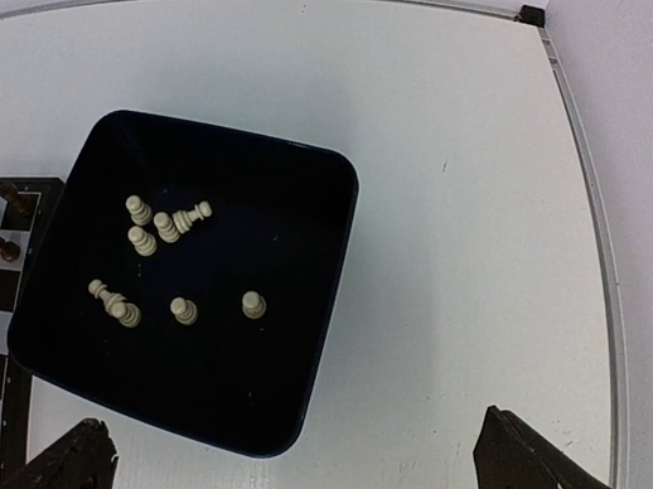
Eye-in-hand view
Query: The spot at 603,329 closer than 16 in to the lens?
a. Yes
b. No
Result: a
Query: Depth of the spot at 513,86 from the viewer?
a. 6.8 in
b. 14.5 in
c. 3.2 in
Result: b
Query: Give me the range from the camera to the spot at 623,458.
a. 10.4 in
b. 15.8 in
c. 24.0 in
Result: a
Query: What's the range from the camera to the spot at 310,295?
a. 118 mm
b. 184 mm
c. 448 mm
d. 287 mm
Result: d
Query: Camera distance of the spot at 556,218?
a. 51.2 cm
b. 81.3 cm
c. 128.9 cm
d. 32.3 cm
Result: d
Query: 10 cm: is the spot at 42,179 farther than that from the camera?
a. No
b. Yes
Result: b
